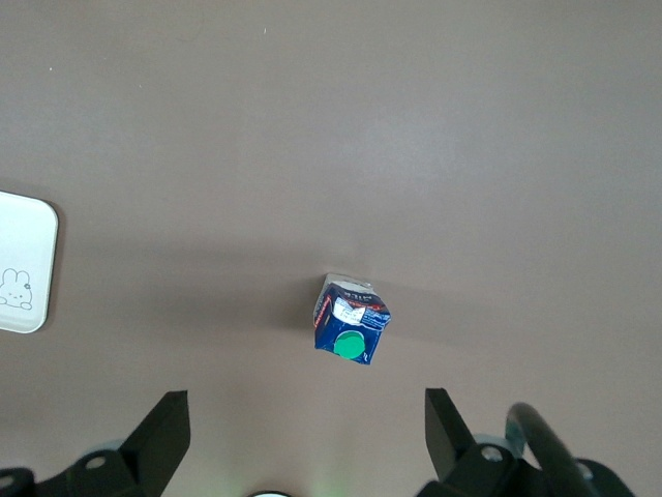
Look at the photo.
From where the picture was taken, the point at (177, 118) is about 0.605 meters away.
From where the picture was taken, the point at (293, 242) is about 0.632 meters away.
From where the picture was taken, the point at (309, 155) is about 0.612 meters away.
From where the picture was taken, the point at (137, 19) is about 0.585 meters away.
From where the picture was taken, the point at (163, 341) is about 0.659 meters away.
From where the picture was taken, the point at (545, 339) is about 0.651 meters away.
